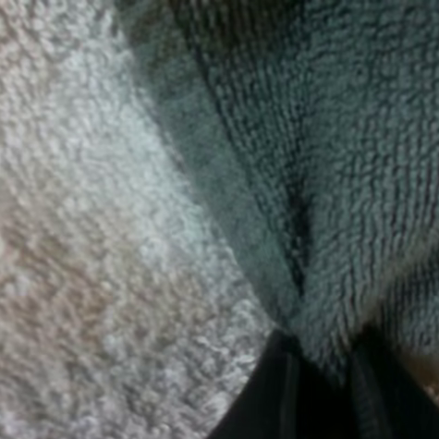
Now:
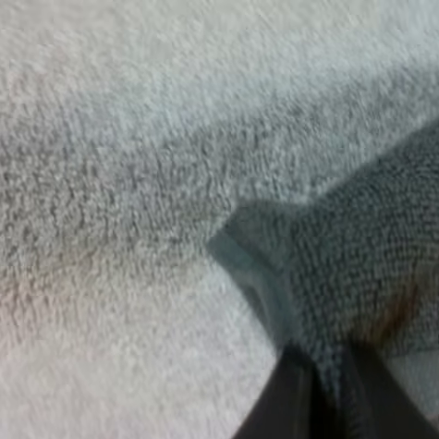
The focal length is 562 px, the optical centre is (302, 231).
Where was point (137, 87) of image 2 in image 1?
out of view
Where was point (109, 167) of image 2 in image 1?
out of view
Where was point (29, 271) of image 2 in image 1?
out of view
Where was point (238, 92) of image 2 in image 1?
out of view
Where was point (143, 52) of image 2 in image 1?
out of view
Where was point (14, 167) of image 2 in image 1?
out of view
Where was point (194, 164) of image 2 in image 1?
out of view
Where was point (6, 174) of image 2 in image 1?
out of view
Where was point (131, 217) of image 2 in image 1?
out of view
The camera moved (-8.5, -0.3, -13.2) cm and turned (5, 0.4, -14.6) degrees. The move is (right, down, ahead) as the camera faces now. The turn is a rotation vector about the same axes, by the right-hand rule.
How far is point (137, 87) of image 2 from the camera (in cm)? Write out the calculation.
Match in image 1: out of view, so can't triangulate
Estimated depth: about 17.7 cm
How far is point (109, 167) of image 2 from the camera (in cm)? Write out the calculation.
Match in image 1: out of view, so can't triangulate
Estimated depth: about 18.0 cm
